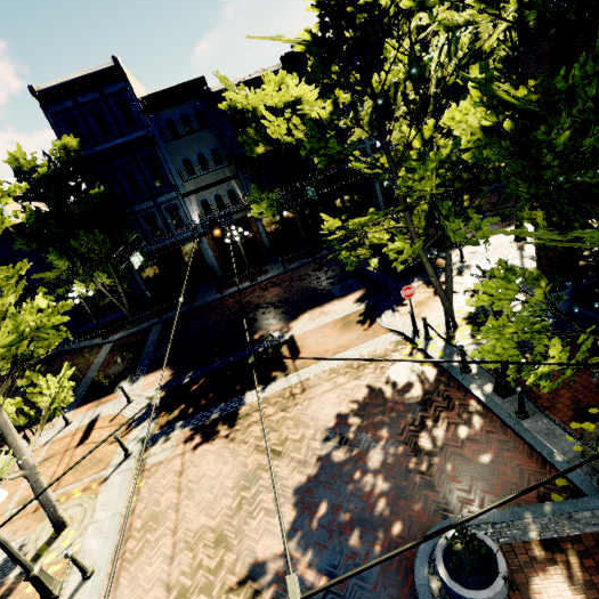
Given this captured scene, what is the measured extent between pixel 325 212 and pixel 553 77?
70.4ft

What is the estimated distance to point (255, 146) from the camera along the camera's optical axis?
19841mm

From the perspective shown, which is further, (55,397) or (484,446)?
(55,397)

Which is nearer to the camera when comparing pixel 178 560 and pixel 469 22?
pixel 469 22

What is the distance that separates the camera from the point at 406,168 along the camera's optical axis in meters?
7.95

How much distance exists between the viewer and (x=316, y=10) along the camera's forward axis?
929 cm

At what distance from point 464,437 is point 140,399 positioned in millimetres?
12161

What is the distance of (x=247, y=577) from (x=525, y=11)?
10466 mm

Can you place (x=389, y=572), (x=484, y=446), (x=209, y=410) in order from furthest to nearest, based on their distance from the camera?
(x=209, y=410)
(x=484, y=446)
(x=389, y=572)

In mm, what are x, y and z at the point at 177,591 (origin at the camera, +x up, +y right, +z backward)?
(-6055, -2530, -7694)

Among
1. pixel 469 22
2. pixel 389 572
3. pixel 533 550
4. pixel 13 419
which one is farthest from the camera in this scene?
pixel 13 419

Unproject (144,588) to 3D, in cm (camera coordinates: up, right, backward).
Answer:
(-622, -334, -800)

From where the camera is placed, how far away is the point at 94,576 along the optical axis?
845 cm

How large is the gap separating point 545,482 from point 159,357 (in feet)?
59.1

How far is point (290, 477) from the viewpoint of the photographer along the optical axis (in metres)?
9.26

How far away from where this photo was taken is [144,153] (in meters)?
23.5

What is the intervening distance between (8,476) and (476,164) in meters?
13.4

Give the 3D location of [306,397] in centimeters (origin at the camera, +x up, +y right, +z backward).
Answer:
(-314, 23, -1177)

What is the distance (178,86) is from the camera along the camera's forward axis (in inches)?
872

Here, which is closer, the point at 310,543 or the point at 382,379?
the point at 310,543

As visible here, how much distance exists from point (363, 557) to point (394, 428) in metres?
3.18

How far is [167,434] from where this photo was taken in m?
12.5

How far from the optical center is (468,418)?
9061 mm
